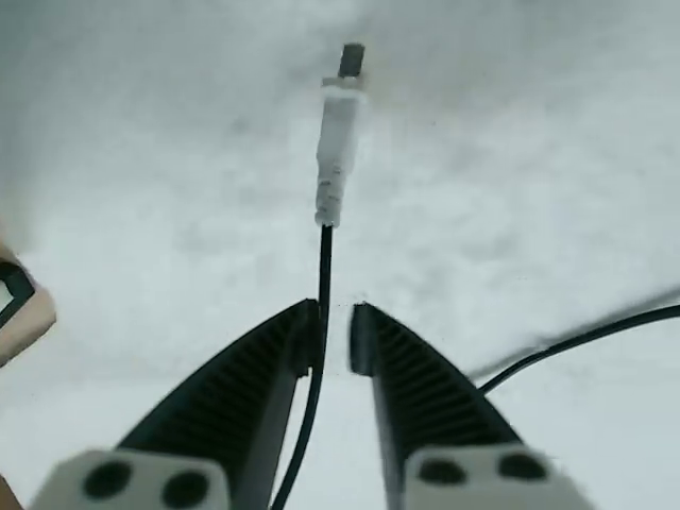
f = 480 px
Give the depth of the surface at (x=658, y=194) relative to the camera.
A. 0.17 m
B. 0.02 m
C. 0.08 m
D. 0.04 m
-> A. 0.17 m
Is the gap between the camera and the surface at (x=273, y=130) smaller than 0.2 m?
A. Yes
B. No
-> A. Yes
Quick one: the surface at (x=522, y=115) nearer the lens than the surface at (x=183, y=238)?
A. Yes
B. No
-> A. Yes
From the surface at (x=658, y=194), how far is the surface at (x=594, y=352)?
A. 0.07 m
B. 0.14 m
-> A. 0.07 m
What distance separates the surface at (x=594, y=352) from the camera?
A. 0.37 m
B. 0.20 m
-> B. 0.20 m
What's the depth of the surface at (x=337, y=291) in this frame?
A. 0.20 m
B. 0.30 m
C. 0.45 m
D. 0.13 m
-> A. 0.20 m
